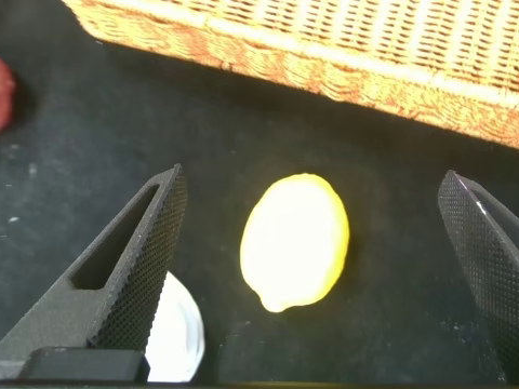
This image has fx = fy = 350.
Q1. How far off is the lemon from whoever took this picture? Report lengths in cm. Just the number.
A1. 21.1

Q2. Planning a pinch grasp: is the lemon narrower than the 4 cm finger gap? Return a boolean.
A2. false

